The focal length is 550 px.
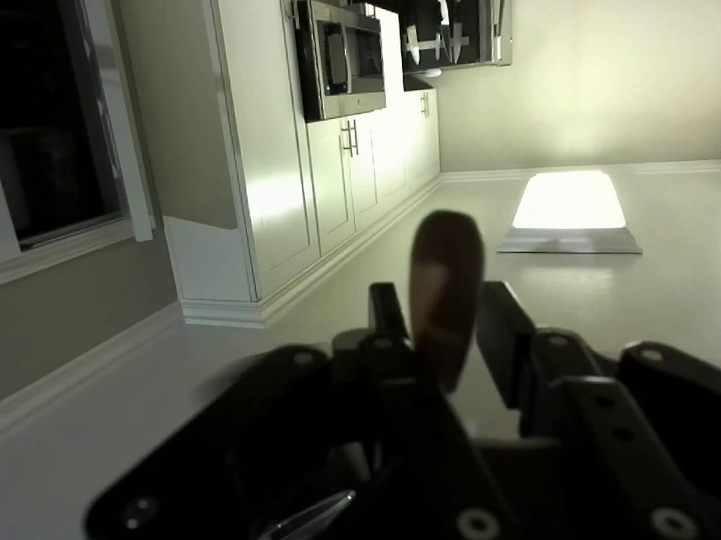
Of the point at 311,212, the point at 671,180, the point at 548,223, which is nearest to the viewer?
the point at 311,212

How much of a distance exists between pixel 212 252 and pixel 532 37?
3.142 metres

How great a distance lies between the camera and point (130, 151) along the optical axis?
1232mm

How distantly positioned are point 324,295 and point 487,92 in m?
2.691

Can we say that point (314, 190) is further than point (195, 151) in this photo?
Yes

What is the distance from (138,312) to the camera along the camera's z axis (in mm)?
1628

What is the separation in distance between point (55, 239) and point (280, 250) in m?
0.679

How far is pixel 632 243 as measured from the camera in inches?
91.95

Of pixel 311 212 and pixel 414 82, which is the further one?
pixel 414 82

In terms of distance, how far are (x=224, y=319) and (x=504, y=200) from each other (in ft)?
6.892

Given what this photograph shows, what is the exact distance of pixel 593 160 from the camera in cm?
402.1

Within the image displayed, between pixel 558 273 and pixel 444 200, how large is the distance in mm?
1395

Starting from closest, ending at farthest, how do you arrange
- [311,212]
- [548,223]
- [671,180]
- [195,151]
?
[195,151] → [311,212] → [548,223] → [671,180]

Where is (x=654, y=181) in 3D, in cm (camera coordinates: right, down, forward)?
(187.2, -56.4, 356.7)

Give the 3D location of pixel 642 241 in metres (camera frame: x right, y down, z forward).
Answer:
(1.231, -0.127, 2.444)

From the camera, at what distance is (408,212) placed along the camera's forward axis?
3172 mm

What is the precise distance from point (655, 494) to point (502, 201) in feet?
11.021

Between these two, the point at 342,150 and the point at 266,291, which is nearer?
the point at 266,291

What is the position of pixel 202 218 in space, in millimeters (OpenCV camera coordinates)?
(-485, -158, 1676)

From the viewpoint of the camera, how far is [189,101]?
1587mm

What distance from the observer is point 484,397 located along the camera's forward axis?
1208 mm

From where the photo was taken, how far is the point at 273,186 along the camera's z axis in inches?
70.32

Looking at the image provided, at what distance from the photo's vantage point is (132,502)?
8.1 cm
